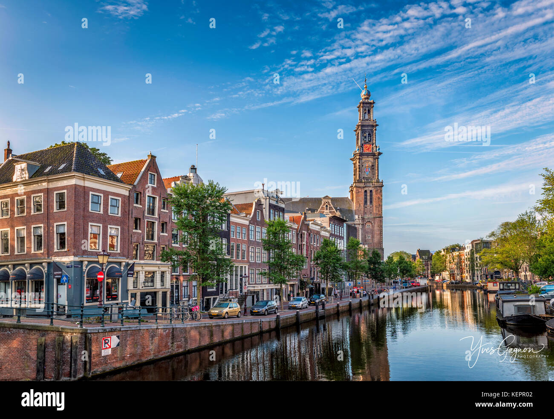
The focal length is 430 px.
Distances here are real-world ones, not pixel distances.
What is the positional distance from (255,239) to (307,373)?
3624 centimetres

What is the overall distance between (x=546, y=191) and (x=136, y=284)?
55086mm

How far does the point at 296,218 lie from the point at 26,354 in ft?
194

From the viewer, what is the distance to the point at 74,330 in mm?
22562

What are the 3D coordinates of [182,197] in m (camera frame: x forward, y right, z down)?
(38.78, -8.53, -1.04)

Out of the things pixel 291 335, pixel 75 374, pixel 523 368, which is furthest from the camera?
pixel 291 335

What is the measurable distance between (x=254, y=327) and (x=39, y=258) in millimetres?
18621

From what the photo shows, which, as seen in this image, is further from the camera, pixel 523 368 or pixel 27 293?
pixel 27 293

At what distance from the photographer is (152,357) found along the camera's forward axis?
27.3m

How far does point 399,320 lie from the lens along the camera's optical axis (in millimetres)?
57531

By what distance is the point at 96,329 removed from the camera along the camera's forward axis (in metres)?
23.2

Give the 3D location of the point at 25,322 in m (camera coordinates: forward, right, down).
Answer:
(24.45, -14.33, 6.41)

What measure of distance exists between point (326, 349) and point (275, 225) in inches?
985

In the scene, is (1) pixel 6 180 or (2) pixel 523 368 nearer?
(2) pixel 523 368

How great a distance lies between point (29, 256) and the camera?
34750 millimetres

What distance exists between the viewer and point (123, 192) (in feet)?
125

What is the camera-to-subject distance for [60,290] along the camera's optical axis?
32625mm

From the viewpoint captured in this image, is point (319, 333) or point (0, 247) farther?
point (319, 333)

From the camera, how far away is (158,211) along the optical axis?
4275cm

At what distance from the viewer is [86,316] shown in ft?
98.4

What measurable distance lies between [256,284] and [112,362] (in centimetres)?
3844

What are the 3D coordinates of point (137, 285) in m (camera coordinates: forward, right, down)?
(39.69, -12.90, 7.05)

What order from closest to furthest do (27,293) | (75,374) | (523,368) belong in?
(75,374)
(523,368)
(27,293)
